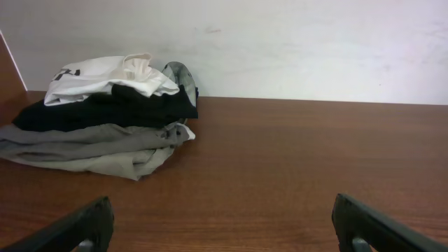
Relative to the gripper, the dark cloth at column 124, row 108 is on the left.
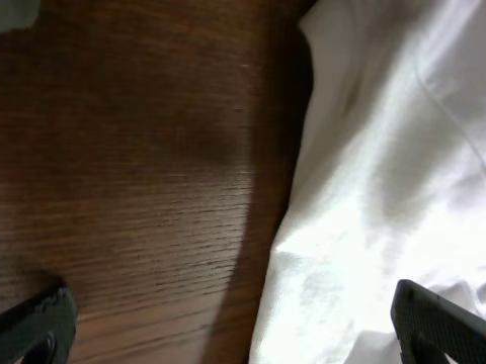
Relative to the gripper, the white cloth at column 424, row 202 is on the right.
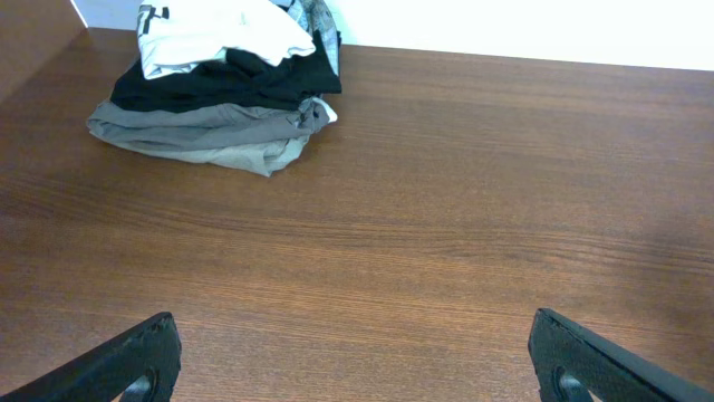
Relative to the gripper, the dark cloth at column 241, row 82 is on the left.
